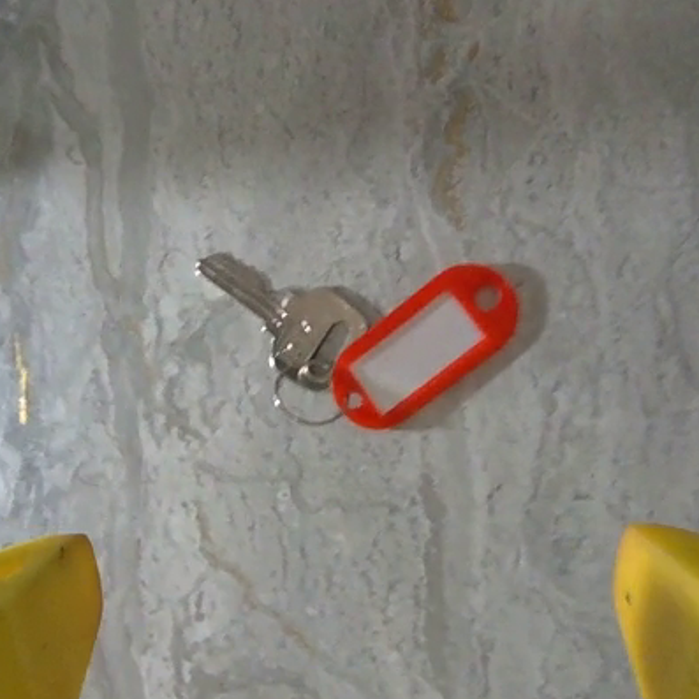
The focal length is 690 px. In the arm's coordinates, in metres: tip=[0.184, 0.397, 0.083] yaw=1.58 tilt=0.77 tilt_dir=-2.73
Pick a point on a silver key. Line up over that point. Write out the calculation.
Silver key: pixel (296, 319)
Going straight down, the gripper lands at: (460, 531)
Gap right in the image ≈ -0.039 m
Gap up in the image ≈ 0.051 m
Image right, in the arm's axes = (cos(yaw), sin(yaw)) = (cos(1.58), sin(1.58)) = (-0.009, 1.000)
Image up, in the arm's axes = (-sin(yaw), cos(yaw)) = (-1.000, -0.009)
Move = gap right × image right + gap up × image up = -0.039 × (-0.009, 1.000) + 0.051 × (-1.000, -0.009) = (-0.051, -0.039) m
Target = tip + move = (0.184, 0.397) + (-0.051, -0.039) = (0.133, 0.358) m
Length of the move = √((-0.051)² + (-0.039)²) = 0.064 m
Lined up before the move (within 0.02 m)? 0.064 ≥ 0.02, so no
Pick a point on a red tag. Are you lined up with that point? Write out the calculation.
Red tag: pixel (425, 345)
Going straight down, the gripper lands at: (460, 531)
Gap right in the image ≈ -0.006 m
Gap up in the image ≈ 0.042 m
Image right, in the arm's axes = (cos(yaw), sin(yaw)) = (cos(1.58), sin(1.58)) = (-0.009, 1.000)
Image up, in the arm's axes = (-sin(yaw), cos(yaw)) = (-1.000, -0.009)
Move = gap right × image right + gap up × image up = -0.006 × (-0.009, 1.000) + 0.042 × (-1.000, -0.009) = (-0.042, -0.006) m
Target = tip + move = (0.184, 0.397) + (-0.042, -0.006) = (0.142, 0.391) m
Length of the move = √((-0.042)² + (-0.006)²) = 0.042 m
Lined up (within 0.02 m)? 0.042 ≥ 0.02, so no
